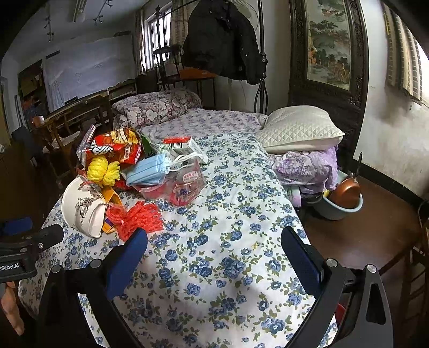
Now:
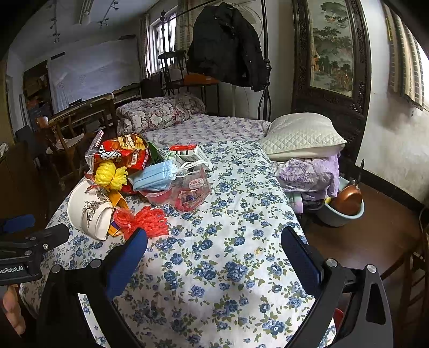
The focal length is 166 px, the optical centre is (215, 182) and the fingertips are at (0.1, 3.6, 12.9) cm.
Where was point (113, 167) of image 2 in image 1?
[105, 162]
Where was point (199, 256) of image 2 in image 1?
[195, 252]
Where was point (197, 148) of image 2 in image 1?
[191, 141]
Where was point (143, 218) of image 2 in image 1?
[136, 214]
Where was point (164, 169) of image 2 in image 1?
[157, 163]
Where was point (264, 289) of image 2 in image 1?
[263, 285]
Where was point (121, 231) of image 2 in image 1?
[115, 227]
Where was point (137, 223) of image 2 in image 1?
[130, 219]
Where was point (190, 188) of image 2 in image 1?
[184, 181]
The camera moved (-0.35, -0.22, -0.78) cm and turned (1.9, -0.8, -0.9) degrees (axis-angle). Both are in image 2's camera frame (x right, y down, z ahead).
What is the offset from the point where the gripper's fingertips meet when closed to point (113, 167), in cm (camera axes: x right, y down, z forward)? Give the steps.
In image 1: (105, 162)
Lens distortion: too large to triangulate
Estimated depth ~ 19.7 cm
Right of the camera ~ -14.0 cm
Down from the camera ~ -2.1 cm
From the fingertips = (right, down, depth) - fingertips = (-14.0, -2.1, 19.7) - (0.1, 3.6, 12.9) = (-14.1, -5.7, 6.8) cm
Between the fingers? no
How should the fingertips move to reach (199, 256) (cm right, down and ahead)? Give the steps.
In image 1: (195, 252)
Lens distortion: small
Without the rotation = (195, 252) rotated by (-1.9, 0.8, 0.9) degrees = (196, 258)
Shift in x = 196 - 199 = -3 px, too small to triangulate
Estimated depth ~ 18.4 cm
Right of the camera ~ -1.8 cm
Down from the camera ~ 8.9 cm
From the fingertips = (right, down, depth) - fingertips = (-1.8, 8.9, 18.4) - (0.1, 3.6, 12.9) = (-1.9, 5.3, 5.5) cm
Between the fingers? no
